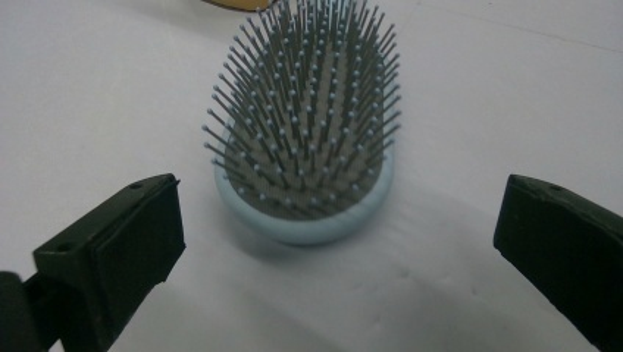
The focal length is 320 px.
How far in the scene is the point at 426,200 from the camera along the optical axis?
130 mm

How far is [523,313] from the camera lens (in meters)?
0.105

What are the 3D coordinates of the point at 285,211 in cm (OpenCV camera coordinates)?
(-0.8, 1.2, 10.7)

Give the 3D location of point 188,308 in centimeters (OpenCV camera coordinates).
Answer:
(-4.2, 4.6, 10.9)

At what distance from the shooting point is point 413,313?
0.106 m

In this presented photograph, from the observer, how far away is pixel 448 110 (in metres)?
0.157

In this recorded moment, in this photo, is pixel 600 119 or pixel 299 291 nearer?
pixel 299 291

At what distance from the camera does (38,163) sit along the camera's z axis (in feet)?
0.473

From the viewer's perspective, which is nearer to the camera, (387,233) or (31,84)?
(387,233)

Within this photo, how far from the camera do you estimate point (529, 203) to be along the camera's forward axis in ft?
0.234

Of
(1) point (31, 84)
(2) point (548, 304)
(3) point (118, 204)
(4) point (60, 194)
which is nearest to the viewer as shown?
(3) point (118, 204)

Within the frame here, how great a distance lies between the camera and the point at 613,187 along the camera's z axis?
0.429ft

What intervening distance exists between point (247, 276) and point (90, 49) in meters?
0.176

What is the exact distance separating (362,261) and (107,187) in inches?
4.38

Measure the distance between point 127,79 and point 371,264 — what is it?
0.530ft

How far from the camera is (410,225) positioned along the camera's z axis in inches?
4.87

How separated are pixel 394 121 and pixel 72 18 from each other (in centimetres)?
22.1

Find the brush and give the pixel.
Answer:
(309, 138)
